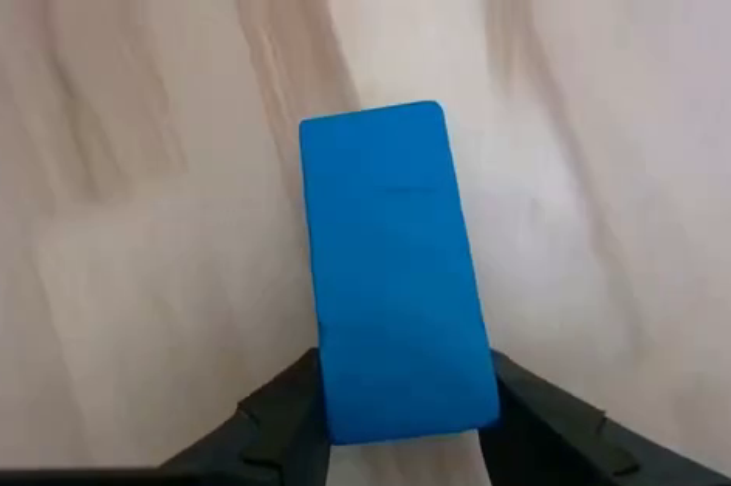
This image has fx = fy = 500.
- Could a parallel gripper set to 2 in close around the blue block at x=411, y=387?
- Yes
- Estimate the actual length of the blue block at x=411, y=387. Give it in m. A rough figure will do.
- 0.06 m
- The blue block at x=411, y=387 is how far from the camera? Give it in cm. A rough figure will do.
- 8 cm
